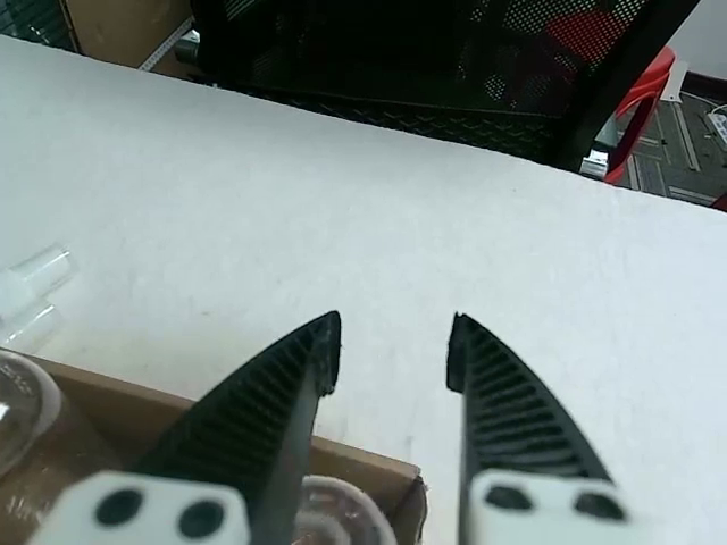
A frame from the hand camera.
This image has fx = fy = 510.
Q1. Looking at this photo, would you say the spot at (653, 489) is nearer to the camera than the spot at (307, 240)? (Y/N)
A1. Y.

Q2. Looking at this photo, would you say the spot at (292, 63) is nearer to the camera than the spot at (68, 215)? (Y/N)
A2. N.

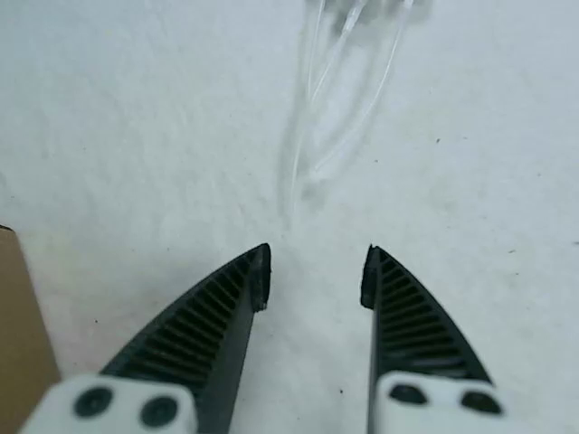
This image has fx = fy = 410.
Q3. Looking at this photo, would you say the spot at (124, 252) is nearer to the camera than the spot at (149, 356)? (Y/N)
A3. N.

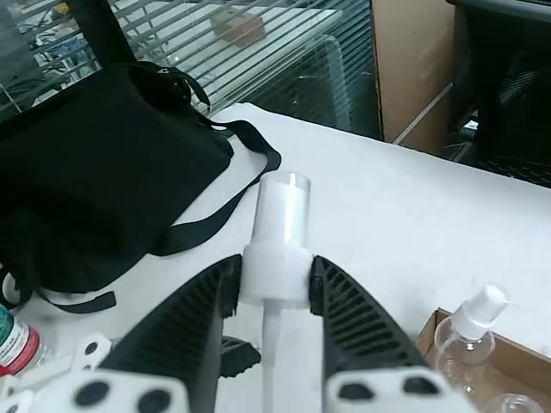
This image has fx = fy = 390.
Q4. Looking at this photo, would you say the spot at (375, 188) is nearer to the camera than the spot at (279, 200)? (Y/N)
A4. N.

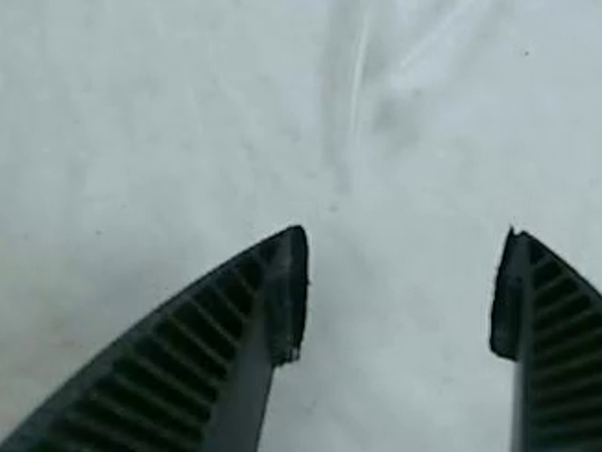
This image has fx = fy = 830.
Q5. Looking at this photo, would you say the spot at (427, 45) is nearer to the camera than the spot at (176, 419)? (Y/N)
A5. N.

